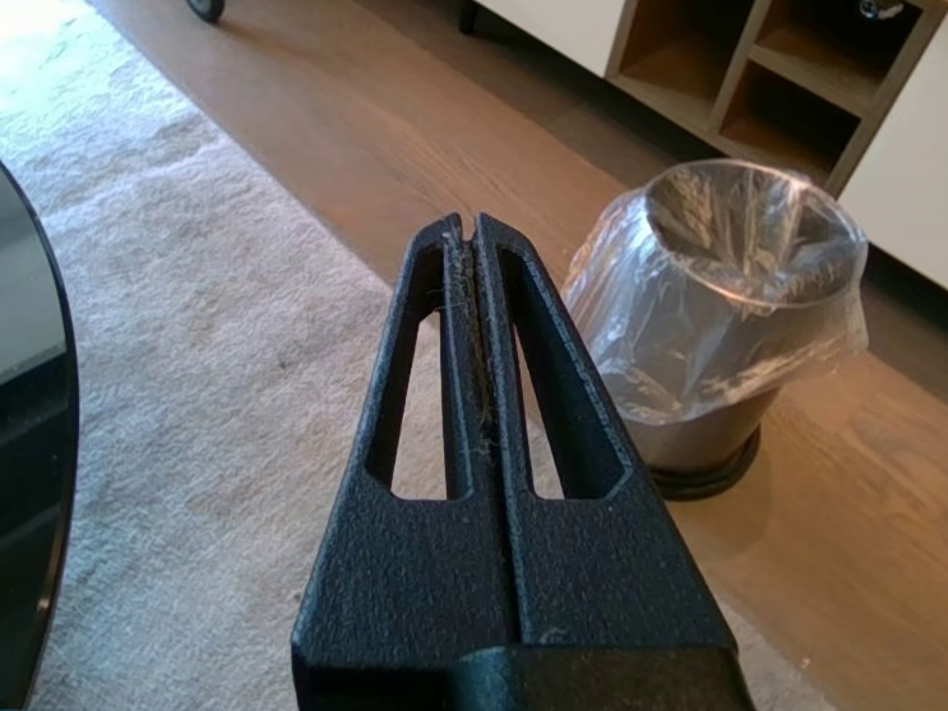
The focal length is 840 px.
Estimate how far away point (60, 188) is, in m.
1.18
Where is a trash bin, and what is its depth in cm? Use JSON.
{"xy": [693, 347], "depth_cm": 71.1}
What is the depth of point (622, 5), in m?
1.18
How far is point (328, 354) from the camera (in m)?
1.01
